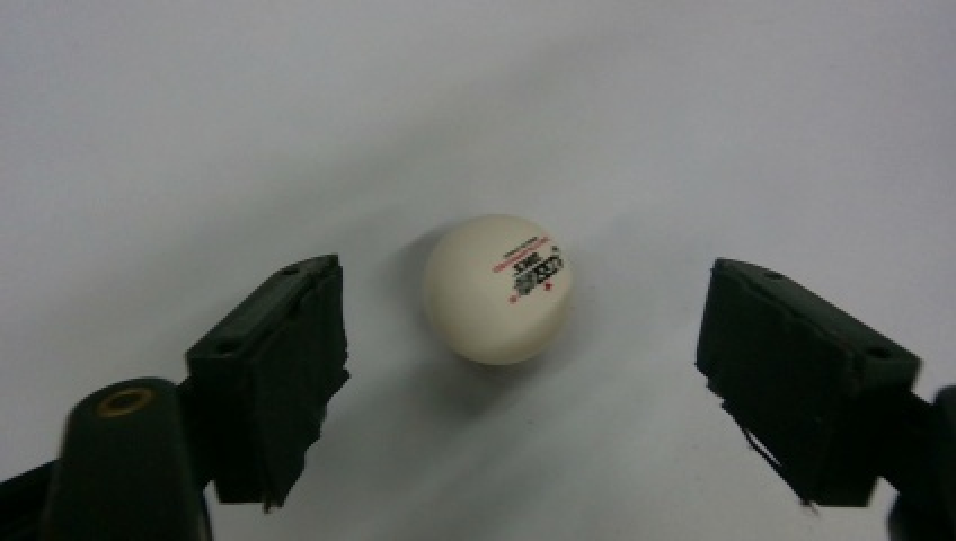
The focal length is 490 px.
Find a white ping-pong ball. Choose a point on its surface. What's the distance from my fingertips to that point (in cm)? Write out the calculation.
Where the fingertips would meet: at (519, 303), depth: about 11.4 cm
White ping-pong ball: at (497, 285), depth: about 11.2 cm
Forward = object depth - fingertip depth = 11.2 - 11.4 = -0.2 cm
Right of the fingertips: about -0.5 cm
Down from the fingertips: about -0.4 cm
Total distance = sqrt(forward^2 + right^2 + down^2) = sqrt((-0.2)^2 + (-0.5)^2 + (-0.4)^2) = 0.7 cm
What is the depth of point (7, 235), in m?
0.14
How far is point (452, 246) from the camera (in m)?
0.12
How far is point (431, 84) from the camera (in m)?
0.17
